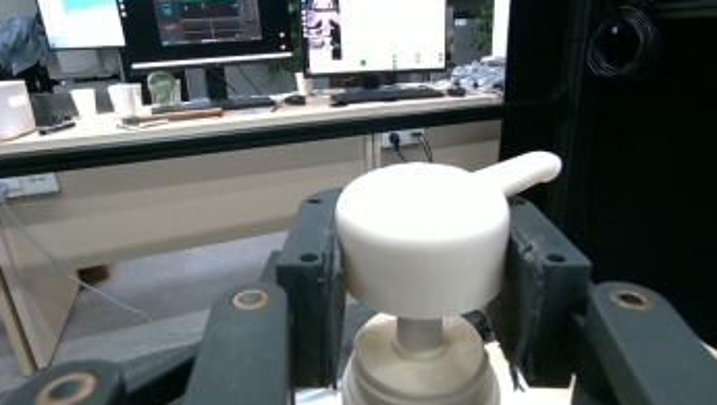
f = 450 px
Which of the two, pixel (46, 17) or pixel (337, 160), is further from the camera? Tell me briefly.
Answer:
It would be pixel (46, 17).
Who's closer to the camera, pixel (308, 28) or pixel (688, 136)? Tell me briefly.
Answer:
Pixel (688, 136) is the nearer one.
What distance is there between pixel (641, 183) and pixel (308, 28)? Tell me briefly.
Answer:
Roughly 1.27 meters in a straight line.
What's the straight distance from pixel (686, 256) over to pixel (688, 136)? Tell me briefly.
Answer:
approx 0.32 meters
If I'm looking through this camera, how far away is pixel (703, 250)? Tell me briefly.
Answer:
1.11 meters or so.
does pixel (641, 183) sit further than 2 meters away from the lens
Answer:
No
